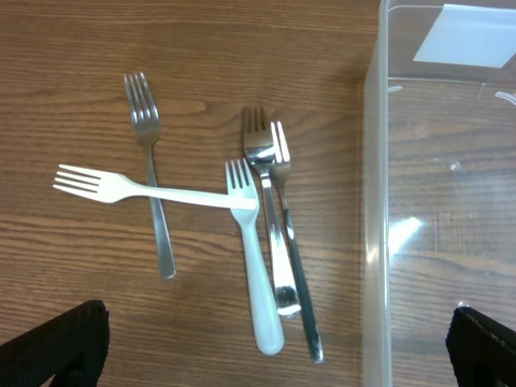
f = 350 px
Of the two objects the container at <492, 116> and the metal fork at <259, 146>, the farther one from the fingertips is the container.
With respect to the metal fork at <259, 146>, the white plastic fork at <101, 186> is positioned to the left in the frame.
The way the container at <492, 116> must go, vertically in the frame, to land at the white plastic fork at <101, 186> is down.
